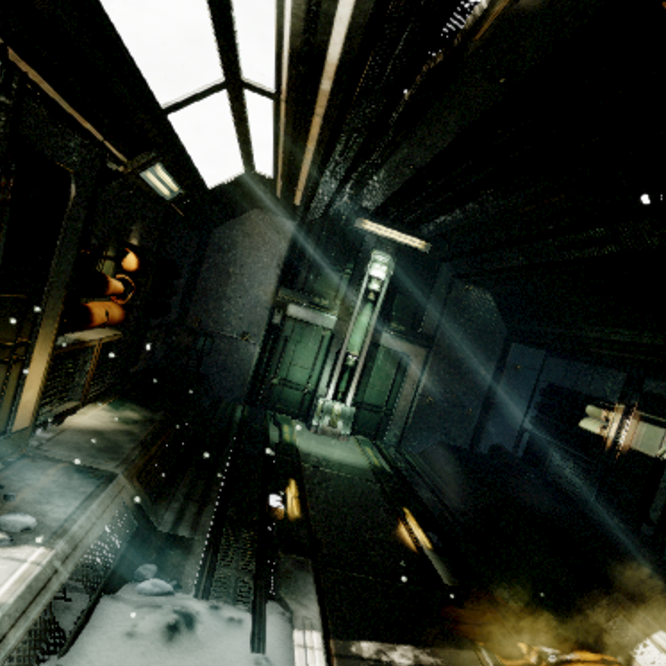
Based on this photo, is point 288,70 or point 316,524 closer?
point 288,70

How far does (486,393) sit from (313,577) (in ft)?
28.7

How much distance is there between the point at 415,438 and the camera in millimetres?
12887

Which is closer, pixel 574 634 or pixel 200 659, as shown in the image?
pixel 200 659

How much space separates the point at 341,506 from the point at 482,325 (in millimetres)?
6751

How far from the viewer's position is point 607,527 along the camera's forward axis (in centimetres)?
896

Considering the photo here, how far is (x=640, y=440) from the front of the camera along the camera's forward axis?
897 centimetres

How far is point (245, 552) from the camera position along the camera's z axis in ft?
17.7

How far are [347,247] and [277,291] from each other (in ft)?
5.82

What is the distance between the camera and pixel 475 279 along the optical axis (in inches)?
462

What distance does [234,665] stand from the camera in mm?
3622

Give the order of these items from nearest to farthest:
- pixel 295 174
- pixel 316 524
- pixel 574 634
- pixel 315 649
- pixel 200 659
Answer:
pixel 200 659, pixel 315 649, pixel 574 634, pixel 316 524, pixel 295 174

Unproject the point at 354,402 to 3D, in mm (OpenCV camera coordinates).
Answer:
(536, 1610, 12687)

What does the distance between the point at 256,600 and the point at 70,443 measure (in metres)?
2.51

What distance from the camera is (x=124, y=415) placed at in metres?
7.31

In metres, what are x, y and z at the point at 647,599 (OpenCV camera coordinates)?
(3.59, 3.04, 5.93)

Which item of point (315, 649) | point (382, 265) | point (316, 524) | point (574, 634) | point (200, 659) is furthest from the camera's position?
point (382, 265)

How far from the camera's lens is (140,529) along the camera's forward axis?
16.5 ft

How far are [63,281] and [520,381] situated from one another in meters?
10.6

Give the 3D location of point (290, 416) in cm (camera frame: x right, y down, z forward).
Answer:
(-88, 190, 1256)

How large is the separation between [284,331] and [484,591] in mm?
7803

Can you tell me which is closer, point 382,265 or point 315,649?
point 315,649

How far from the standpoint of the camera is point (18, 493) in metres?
4.36
